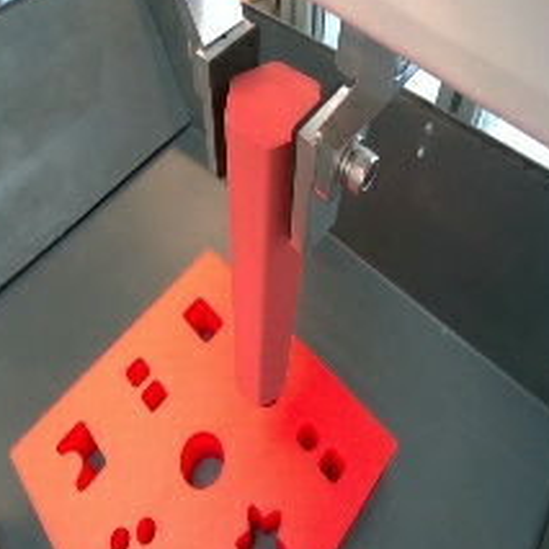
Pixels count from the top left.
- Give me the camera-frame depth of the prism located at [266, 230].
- 0.138 m.
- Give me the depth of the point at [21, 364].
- 0.410 m.
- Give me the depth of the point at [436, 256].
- 0.401 m.
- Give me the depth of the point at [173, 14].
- 0.507 m.
